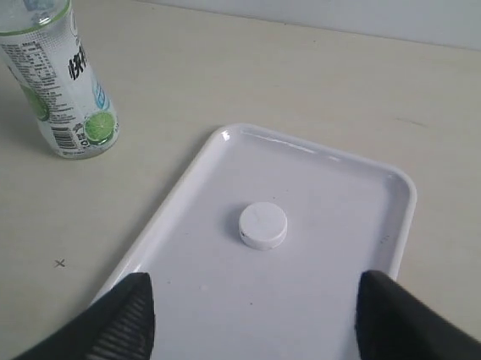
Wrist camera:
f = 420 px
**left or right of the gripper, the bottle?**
For the bottle, it's left.

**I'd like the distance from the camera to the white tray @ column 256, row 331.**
Looks like 299mm.

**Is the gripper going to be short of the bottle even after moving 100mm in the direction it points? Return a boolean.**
true

